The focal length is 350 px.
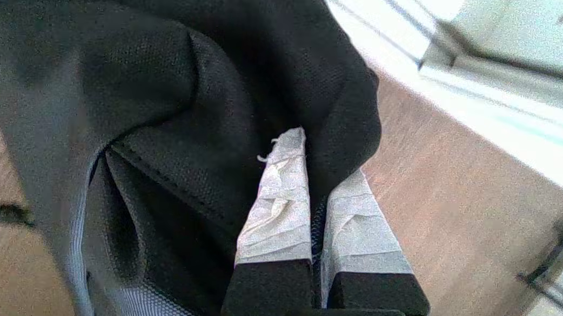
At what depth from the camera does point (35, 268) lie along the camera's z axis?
1.525 ft

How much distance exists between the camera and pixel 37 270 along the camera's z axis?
467 millimetres

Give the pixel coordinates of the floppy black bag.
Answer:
[174,96]

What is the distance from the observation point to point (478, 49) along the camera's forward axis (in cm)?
54.5

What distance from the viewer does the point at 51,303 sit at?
49.8 centimetres

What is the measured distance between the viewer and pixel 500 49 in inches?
20.59

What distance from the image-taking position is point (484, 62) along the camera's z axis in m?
0.506
